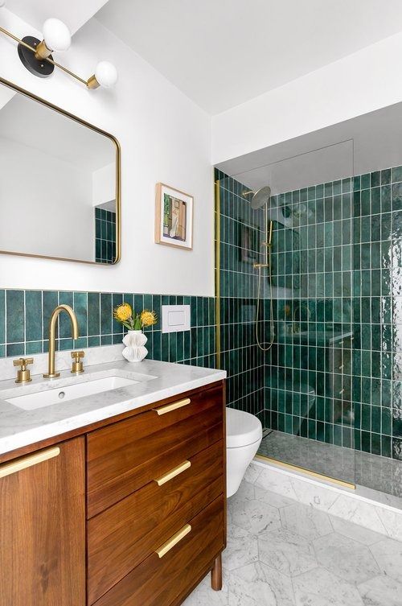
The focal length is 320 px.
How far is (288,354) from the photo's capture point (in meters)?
2.32

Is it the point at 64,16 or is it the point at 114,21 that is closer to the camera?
the point at 64,16

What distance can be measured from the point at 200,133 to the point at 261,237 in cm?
84

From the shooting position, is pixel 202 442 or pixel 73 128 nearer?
pixel 202 442

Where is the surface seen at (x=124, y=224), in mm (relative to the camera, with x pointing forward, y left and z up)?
(1669, 397, 404)

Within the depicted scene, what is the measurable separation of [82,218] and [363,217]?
215 cm

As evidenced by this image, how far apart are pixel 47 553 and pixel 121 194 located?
1.45 m

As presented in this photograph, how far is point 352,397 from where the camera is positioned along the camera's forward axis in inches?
82.3

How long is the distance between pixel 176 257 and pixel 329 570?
68.4 inches

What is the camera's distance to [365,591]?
4.33 feet

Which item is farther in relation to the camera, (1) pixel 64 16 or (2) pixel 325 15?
(2) pixel 325 15

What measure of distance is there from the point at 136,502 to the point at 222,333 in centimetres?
149

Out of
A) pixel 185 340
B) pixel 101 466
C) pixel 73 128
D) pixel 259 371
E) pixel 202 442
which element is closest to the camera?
pixel 101 466

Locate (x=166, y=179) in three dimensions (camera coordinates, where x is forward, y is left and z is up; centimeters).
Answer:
(194, 21, 75)

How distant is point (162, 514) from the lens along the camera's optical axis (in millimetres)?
1032

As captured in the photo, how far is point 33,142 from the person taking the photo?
4.29ft

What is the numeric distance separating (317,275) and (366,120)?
0.89m

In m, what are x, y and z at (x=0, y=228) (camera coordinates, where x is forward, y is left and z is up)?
(1.20, 0.74, 0.27)

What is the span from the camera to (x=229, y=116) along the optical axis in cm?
227

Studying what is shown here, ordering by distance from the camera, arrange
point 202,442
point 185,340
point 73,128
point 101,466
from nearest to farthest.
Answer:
point 101,466 → point 202,442 → point 73,128 → point 185,340

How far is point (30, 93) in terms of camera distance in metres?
1.28

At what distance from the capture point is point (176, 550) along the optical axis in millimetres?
1092

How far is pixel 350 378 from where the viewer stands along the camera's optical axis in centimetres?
210
